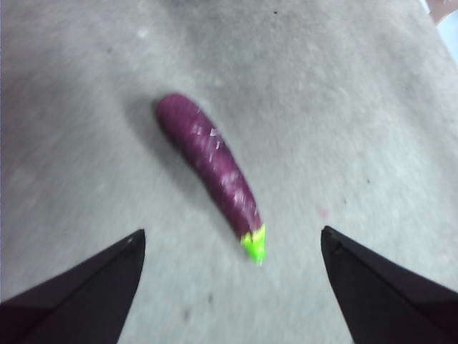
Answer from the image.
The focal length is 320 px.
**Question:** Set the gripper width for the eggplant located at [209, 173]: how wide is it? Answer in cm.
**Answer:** approximately 3.5 cm

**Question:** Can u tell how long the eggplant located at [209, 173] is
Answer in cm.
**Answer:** approximately 15.9 cm

